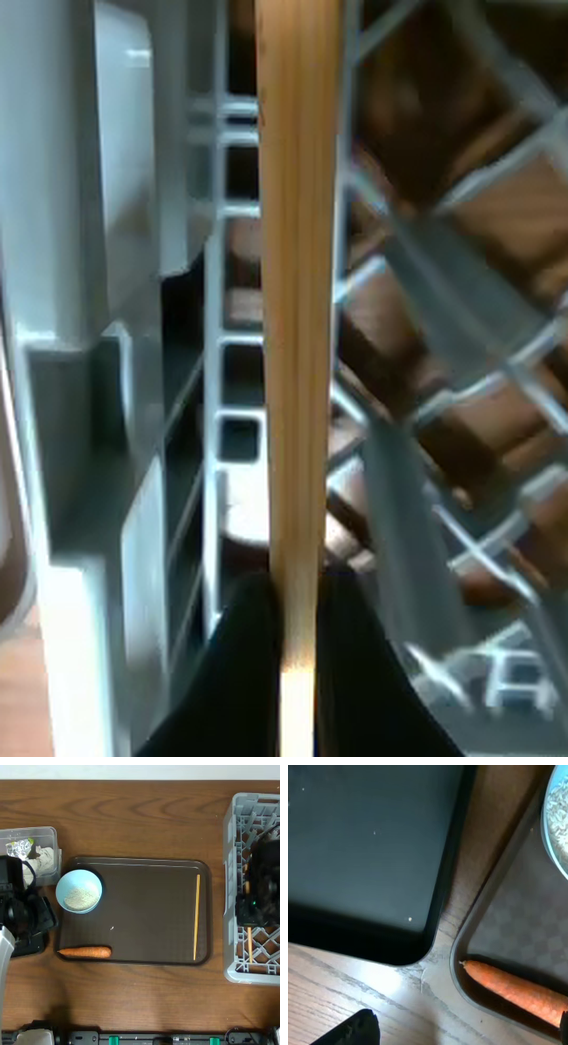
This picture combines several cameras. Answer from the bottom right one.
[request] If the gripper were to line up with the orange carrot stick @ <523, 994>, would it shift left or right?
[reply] Right
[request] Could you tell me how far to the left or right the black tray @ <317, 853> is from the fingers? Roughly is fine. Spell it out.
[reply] Twelve centimetres to the left
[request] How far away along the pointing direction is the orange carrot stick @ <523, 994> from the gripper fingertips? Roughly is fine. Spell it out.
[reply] Eleven centimetres
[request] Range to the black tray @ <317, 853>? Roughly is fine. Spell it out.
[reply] Twenty-two centimetres
